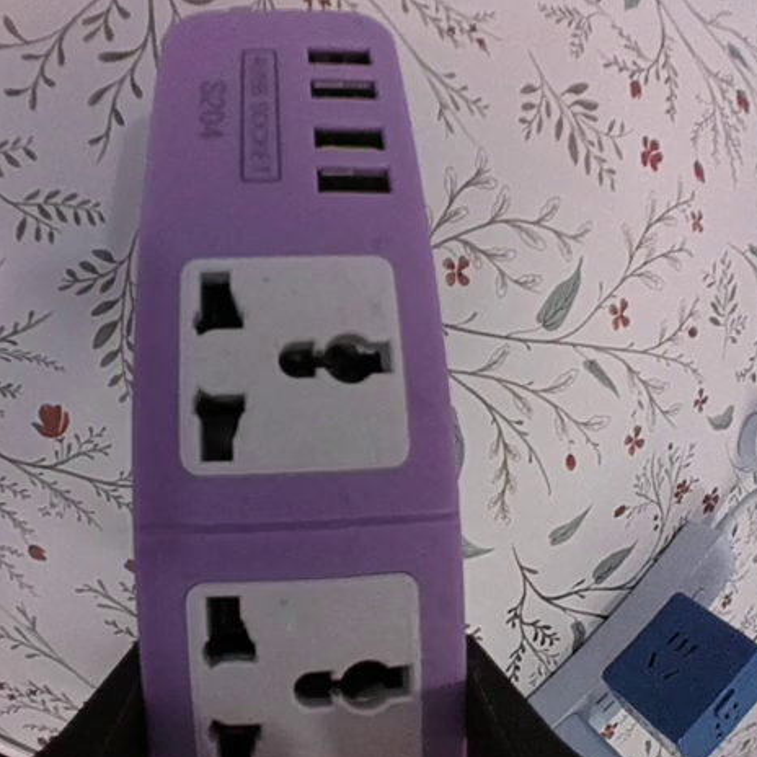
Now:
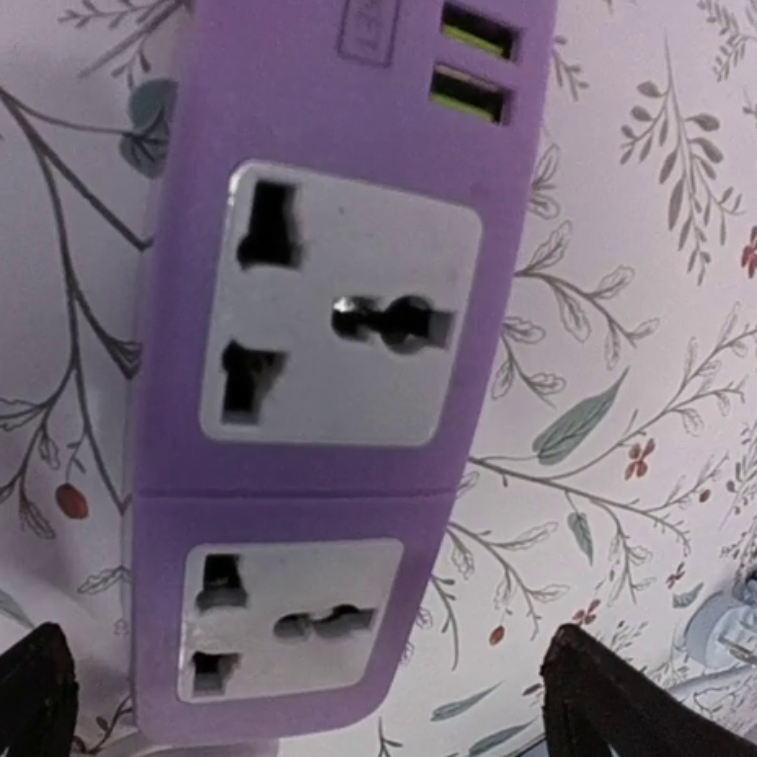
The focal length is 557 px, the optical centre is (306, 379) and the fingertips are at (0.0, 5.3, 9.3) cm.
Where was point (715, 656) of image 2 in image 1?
out of view
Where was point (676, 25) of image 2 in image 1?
[534, 39]
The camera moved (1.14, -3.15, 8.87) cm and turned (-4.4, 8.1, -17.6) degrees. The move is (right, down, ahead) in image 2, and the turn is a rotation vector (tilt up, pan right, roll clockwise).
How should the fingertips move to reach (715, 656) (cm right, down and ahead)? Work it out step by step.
In image 1: out of view, so can't triangulate
Depth ≈ 19.2 cm
Right of the camera ≈ 19.4 cm
Down from the camera ≈ 13.2 cm
From the fingertips = (right, down, depth) - fingertips = (19.4, 13.2, 19.2) - (0.0, 5.3, 9.3) = (19.4, 7.9, 9.9) cm
Between the fingers? no
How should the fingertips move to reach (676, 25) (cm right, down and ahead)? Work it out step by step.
In image 1: (534, 39)
Lens distortion: too large to triangulate
Depth ≈ 10.2 cm
Right of the camera ≈ 9.6 cm
Down from the camera ≈ -9.2 cm
From the fingertips = (right, down, depth) - fingertips = (9.6, -9.2, 10.2) - (0.0, 5.3, 9.3) = (9.6, -14.5, 0.9) cm
Between the fingers? no
